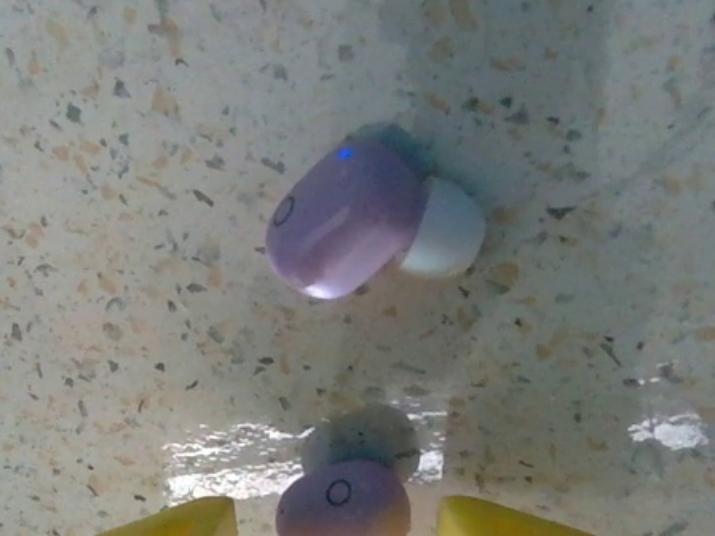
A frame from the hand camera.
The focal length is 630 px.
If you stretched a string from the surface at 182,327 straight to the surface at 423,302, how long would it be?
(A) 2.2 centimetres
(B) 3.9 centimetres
B
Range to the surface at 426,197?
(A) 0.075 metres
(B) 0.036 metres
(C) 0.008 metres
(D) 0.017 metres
A
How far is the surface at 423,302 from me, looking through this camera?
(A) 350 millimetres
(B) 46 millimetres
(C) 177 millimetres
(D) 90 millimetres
D
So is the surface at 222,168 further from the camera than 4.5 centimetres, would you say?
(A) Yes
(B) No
A
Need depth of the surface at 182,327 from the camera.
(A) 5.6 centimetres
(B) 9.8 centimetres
B
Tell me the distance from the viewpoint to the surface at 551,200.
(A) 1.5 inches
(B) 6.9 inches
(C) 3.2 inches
C
